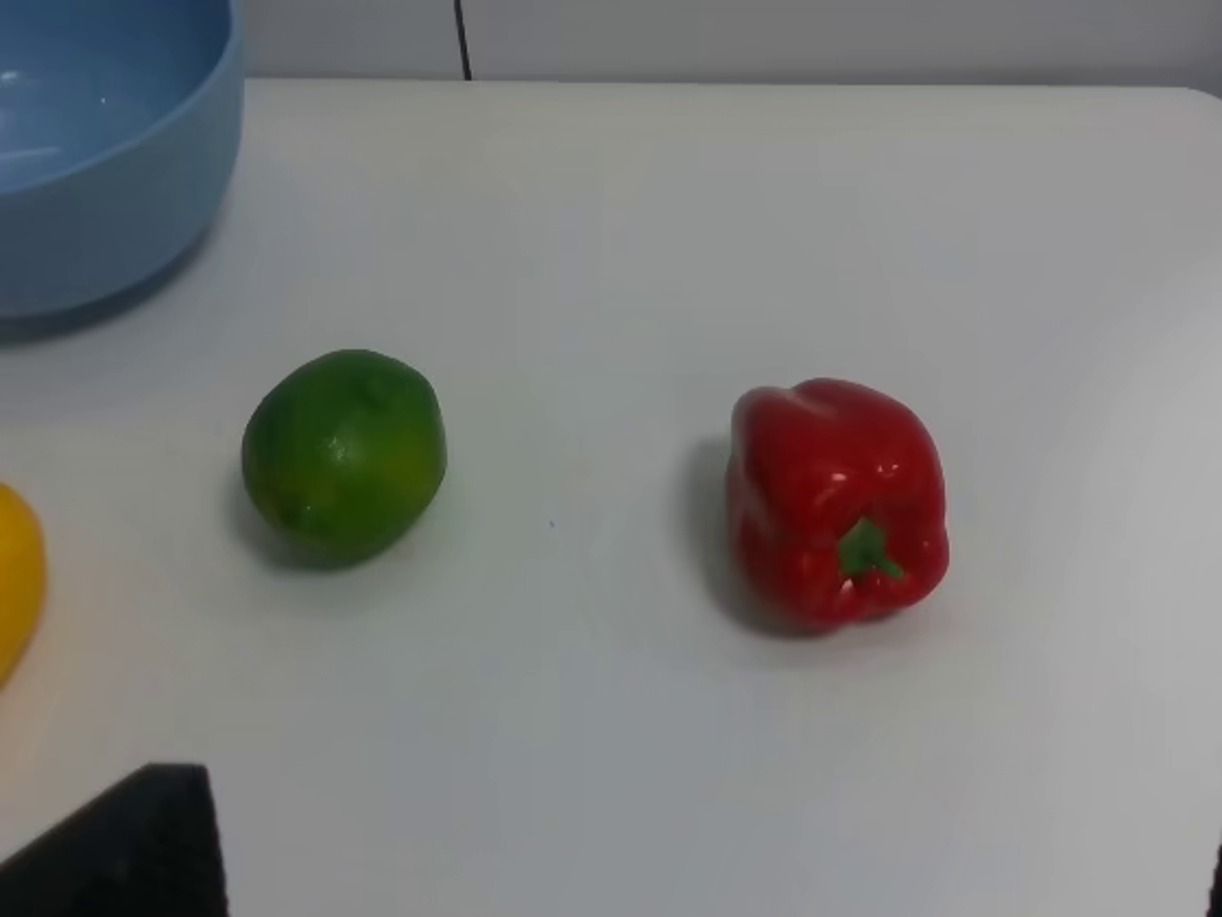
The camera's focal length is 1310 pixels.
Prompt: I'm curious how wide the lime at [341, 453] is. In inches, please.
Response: About 2.9 in.

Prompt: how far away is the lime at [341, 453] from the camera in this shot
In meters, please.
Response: About 0.441 m.

